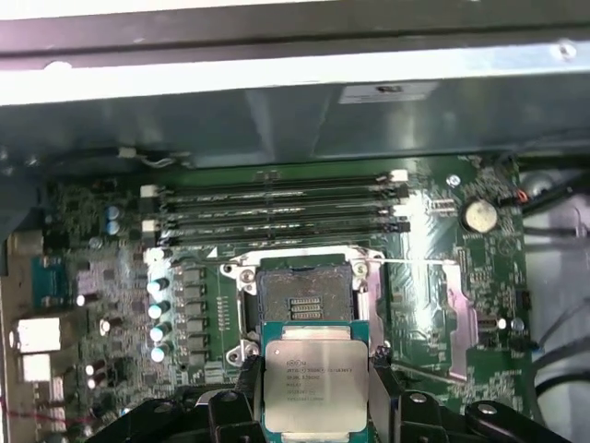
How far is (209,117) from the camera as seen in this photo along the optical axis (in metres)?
0.139

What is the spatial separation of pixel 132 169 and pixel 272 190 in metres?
0.086

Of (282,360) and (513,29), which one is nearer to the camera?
(513,29)

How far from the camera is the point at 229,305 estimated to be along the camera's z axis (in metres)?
0.230

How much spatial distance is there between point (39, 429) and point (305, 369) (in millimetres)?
176

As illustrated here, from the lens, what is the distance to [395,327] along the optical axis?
232mm

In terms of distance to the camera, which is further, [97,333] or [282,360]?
[97,333]

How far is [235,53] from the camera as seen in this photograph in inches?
3.20

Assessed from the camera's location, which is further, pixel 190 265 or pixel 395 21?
pixel 190 265

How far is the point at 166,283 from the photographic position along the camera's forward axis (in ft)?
0.753

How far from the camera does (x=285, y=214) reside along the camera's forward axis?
9.02 inches

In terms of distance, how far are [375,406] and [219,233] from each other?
13.7 centimetres

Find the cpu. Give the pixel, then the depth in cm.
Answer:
(309, 382), 15.0 cm

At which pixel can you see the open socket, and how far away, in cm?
(304, 299), 22.8 cm

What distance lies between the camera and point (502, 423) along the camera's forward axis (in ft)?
0.325

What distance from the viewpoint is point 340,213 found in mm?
230

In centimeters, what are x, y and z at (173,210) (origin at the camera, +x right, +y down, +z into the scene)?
(-7.5, -1.0, 22.7)

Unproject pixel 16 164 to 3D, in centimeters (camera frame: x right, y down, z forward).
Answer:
(-13.1, -2.9, 17.1)

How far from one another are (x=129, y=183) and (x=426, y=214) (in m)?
0.190
